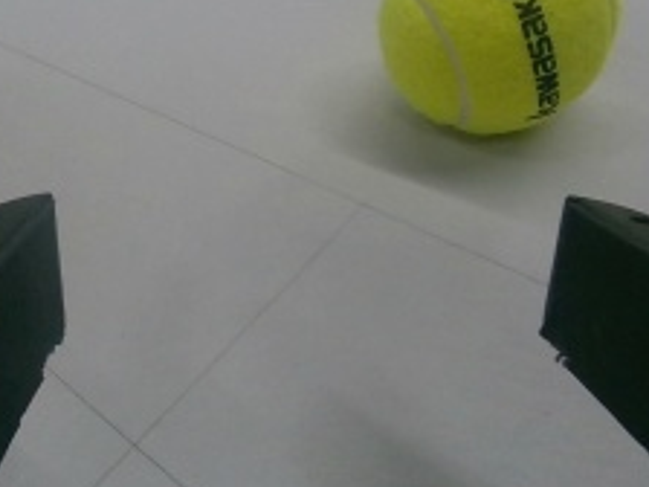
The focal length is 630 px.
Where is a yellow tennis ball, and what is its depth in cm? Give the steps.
Pixel: (499, 13)
Edge pixels: (380, 17), (618, 17)
Size in the image = 618 - 380 = 238 px
True size: about 6.2 cm
Depth = focal length * true size / size in the image = 630 * 6.2 / 238 = 16.4 cm
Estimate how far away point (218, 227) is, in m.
0.187
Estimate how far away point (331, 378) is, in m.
0.146
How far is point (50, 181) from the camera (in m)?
0.212
